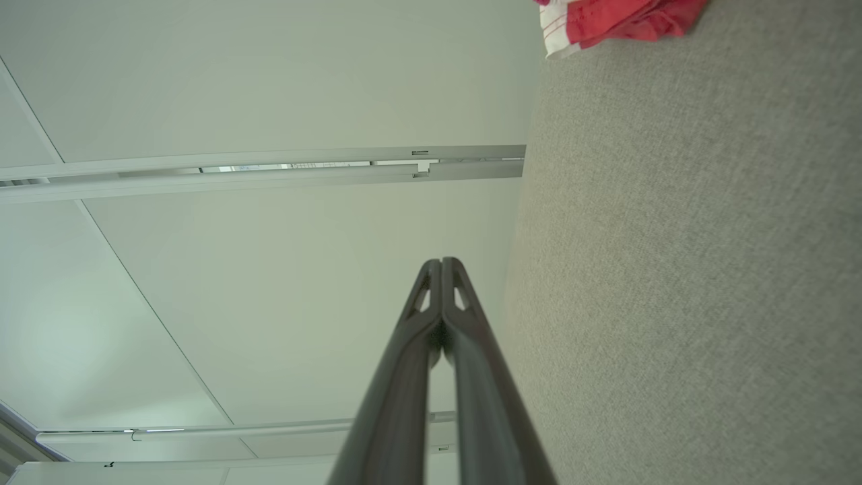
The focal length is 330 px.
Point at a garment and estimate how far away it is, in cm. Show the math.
Pixel: (582, 22)
Opposite edges: (543, 29), (687, 29)
Size in the image = 687 − 543 = 144 px
Actual size ≈ 7.5 cm
Distance = focal length × actual size ÷ size in the image = 330 × 7.5 ÷ 144 = 17.2 cm
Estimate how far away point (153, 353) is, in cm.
92.0
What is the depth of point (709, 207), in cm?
14.2
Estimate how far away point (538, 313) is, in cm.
34.0
